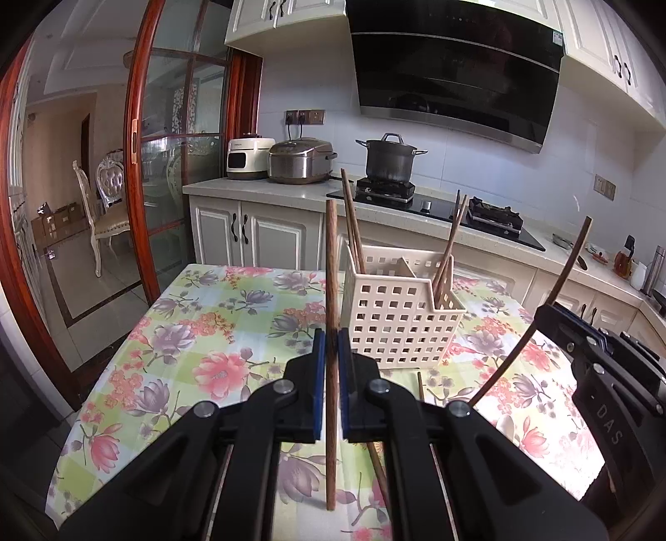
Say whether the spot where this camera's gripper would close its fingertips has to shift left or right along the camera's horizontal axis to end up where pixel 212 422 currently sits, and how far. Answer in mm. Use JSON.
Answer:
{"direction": "left", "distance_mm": 33}

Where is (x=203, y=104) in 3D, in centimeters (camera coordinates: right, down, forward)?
(-75.7, -99.9, 112.9)

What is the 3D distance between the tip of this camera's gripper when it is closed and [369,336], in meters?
0.172

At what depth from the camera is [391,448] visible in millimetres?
51

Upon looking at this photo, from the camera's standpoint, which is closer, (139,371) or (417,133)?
(139,371)

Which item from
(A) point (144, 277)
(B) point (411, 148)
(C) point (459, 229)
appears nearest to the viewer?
(C) point (459, 229)

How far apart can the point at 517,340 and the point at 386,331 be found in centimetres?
31.7

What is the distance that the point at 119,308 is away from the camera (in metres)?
1.388

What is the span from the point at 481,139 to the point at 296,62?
1132 millimetres

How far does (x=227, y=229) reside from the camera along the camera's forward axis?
1.074 meters

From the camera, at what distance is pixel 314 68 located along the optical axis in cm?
112.1

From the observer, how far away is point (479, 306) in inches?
19.42

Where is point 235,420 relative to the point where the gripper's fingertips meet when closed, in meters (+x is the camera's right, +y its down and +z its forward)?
(-0.028, 0.009, -0.067)

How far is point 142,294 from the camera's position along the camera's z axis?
1599mm

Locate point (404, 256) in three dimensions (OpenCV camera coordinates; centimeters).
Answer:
(9.6, -2.2, 33.0)

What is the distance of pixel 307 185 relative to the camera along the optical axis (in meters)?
1.095

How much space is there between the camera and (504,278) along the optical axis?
0.675 metres

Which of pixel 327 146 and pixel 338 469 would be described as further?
pixel 327 146

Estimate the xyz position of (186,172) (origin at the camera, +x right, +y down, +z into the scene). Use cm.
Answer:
(-83.7, -58.2, 122.9)

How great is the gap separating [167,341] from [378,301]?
315 mm

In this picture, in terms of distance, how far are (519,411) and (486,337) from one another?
16.9 centimetres

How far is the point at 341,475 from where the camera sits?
195 millimetres

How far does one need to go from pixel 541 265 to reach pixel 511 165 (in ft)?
2.187

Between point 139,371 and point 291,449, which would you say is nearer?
point 291,449

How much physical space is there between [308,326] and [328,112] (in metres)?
1.269

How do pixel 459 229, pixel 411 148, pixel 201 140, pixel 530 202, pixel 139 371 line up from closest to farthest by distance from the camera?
1. pixel 139 371
2. pixel 459 229
3. pixel 411 148
4. pixel 530 202
5. pixel 201 140

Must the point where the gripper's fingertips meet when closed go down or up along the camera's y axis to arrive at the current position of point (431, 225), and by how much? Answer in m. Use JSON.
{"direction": "up", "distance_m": 0.175}
